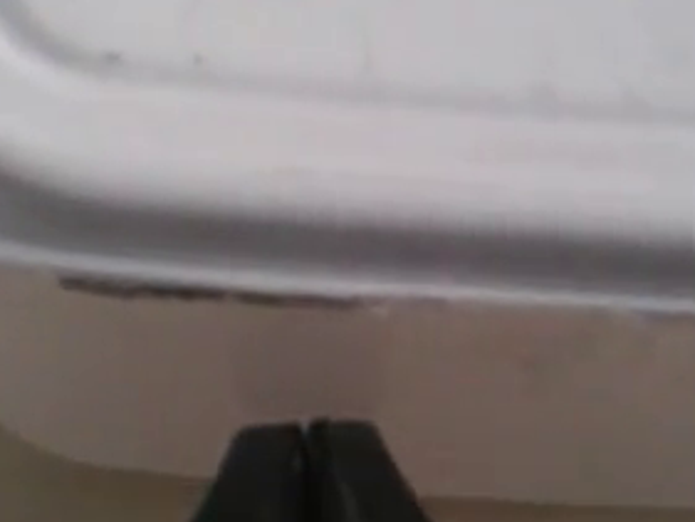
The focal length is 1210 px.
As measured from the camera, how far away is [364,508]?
0.098 m

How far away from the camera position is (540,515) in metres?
0.147

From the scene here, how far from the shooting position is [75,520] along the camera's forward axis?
0.136 m

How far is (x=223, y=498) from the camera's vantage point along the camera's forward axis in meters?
0.099

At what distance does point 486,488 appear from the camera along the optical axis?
145mm
